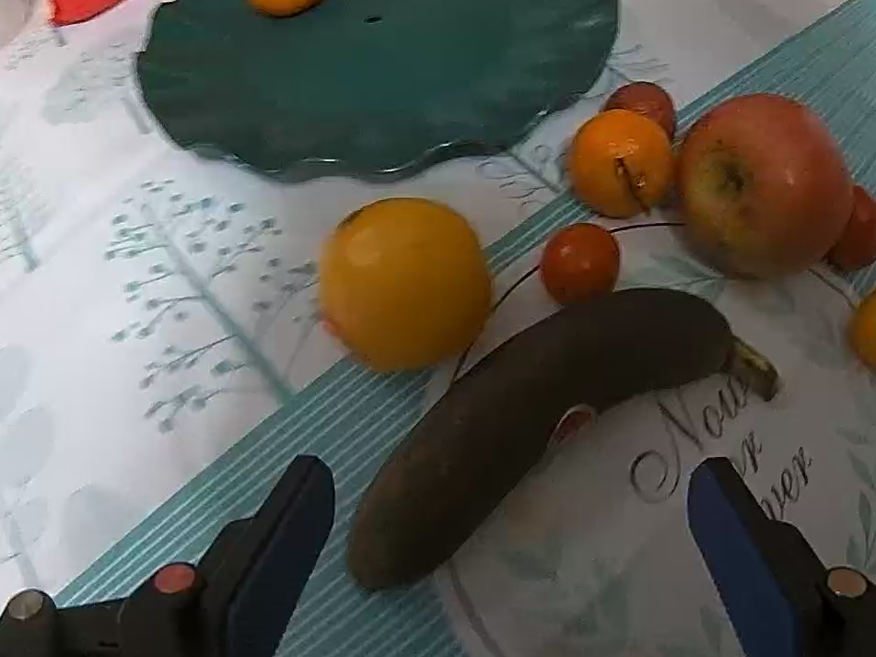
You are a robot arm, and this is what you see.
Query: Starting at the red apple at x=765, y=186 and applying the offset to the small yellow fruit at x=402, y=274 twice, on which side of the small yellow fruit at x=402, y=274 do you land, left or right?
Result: Left
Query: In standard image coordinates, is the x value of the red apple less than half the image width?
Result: No
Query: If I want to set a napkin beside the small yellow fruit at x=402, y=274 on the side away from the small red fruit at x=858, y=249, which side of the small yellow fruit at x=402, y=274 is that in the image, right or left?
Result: Left
